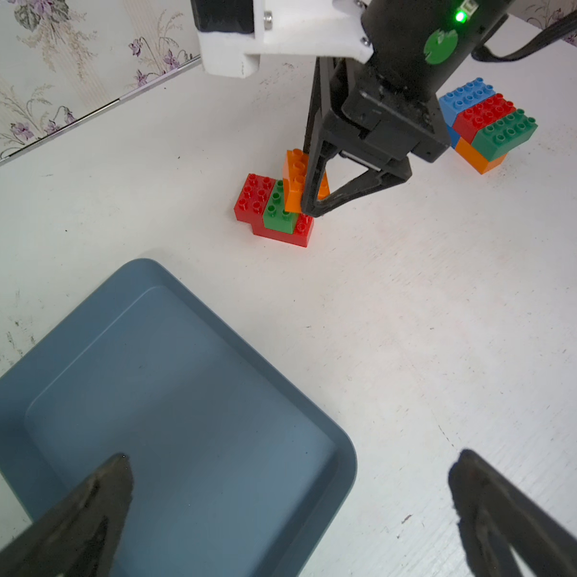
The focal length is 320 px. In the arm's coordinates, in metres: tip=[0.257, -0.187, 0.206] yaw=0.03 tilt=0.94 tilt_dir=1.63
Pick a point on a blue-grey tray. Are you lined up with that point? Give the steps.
Blue-grey tray: at (2, 400)
Going straight down, the gripper lands at: (304, 462)
Gap right in the picture ≈ -0.256 m
Gap up in the picture ≈ 0.045 m
Picture right, in the arm's axes = (cos(yaw), sin(yaw)) = (cos(0.03), sin(0.03)) = (1.000, 0.030)
Picture up, in the arm's axes = (-sin(yaw), cos(yaw)) = (-0.030, 1.000)
Move = gap right × picture right + gap up × picture up = -0.256 × (1.000, 0.030) + 0.045 × (-0.030, 1.000) = (-0.257, 0.037) m
Goal = tip + move = (0.257, -0.187) + (-0.257, 0.037) = (0.000, -0.150) m
Distance to move = √((-0.257)² + 0.037²) = 0.260 m
Lined up (within 0.02 m)? 0.260 ≥ 0.02, so no
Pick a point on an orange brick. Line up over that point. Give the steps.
Orange brick: at (294, 178)
Going straight down, the gripper lands at: (304, 462)
Gap right in the picture ≈ -0.003 m
Gap up in the picture ≈ 0.179 m
Picture right, in the arm's axes = (cos(yaw), sin(yaw)) = (cos(0.03), sin(0.03)) = (1.000, 0.030)
Picture up, in the arm's axes = (-sin(yaw), cos(yaw)) = (-0.030, 1.000)
Move = gap right × picture right + gap up × picture up = -0.003 × (1.000, 0.030) + 0.179 × (-0.030, 1.000) = (-0.008, 0.179) m
Goal = tip + move = (0.257, -0.187) + (-0.008, 0.179) = (0.249, -0.008) m
Distance to move = √((-0.008)² + 0.179²) = 0.179 m
Lined up already (within 0.02 m)? 0.179 ≥ 0.02, so no
